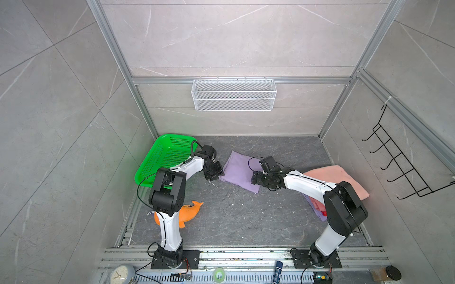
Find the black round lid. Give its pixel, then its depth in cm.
(393, 273), 63.1 cm
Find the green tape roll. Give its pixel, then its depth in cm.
(218, 269), 72.3 cm
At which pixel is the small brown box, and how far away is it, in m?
(379, 274), 0.677 m
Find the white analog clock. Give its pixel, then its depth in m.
(122, 273), 0.684 m
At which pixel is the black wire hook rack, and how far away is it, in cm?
(409, 175), 65.0 cm
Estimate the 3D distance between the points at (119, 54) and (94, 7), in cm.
17.5
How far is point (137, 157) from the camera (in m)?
0.997
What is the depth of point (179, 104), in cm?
106.3
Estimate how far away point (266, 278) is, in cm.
71.1
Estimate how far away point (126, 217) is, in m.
0.919
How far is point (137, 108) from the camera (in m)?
1.036
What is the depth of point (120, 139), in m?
0.874
